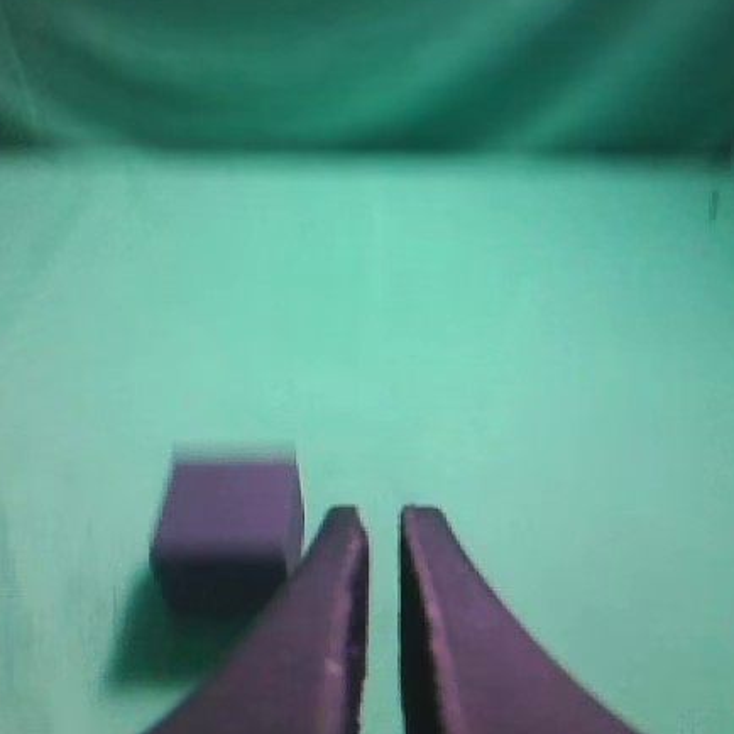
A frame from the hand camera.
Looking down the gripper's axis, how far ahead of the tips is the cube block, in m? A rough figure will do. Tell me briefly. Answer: Looks like 0.17m.
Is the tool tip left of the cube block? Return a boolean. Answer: False
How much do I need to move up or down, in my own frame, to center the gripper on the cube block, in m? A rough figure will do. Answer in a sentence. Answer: Shift 0.14m down to line up.
